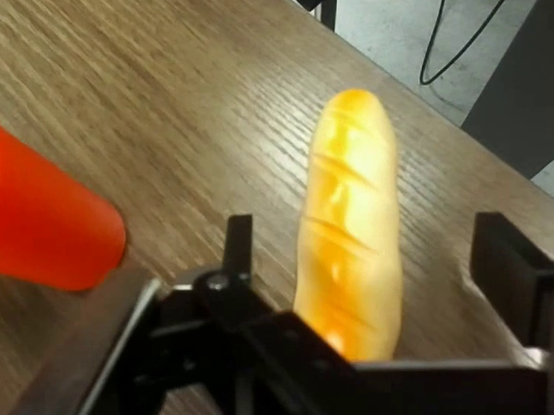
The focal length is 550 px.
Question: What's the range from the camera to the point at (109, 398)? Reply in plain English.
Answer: It's roughly 0.091 meters from the lens.

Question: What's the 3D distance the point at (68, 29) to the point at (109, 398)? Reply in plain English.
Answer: Around 0.190 meters, point to point.

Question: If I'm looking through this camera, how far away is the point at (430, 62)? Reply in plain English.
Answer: It's about 0.982 meters away.

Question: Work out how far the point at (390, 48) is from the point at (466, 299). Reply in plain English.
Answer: Around 0.884 meters, point to point.

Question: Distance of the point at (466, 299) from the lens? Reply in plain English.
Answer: Approximately 0.188 meters.

